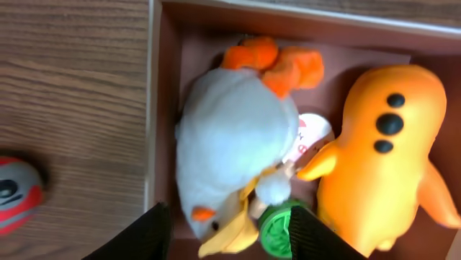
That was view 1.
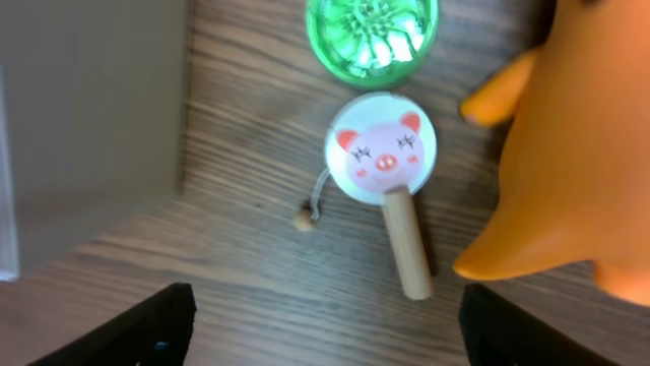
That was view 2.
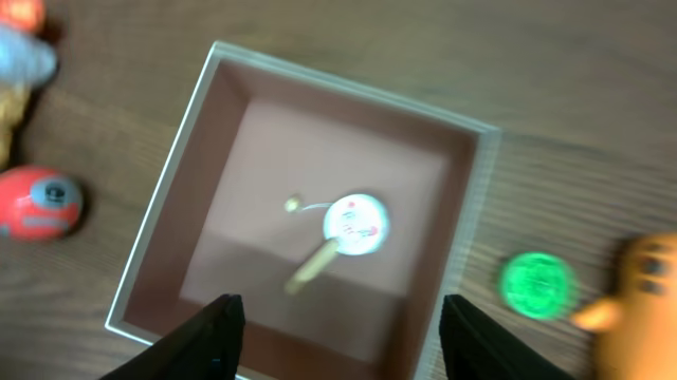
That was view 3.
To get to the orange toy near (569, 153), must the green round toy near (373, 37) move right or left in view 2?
Right
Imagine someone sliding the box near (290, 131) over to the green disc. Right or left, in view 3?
Right
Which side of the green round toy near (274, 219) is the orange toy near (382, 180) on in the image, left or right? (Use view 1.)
Right
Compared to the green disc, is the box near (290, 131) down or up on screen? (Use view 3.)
Up
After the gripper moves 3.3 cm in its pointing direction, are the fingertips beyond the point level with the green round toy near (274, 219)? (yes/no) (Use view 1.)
No
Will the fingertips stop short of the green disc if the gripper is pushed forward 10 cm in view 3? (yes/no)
Yes
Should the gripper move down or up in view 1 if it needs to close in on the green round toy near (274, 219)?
Down
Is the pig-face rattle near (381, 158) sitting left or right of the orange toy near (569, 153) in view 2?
Left
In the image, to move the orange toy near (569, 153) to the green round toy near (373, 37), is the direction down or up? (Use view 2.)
Up
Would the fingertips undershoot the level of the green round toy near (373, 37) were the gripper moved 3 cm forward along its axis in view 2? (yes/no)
Yes
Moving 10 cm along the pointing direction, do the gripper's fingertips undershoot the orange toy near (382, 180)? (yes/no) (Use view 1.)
No
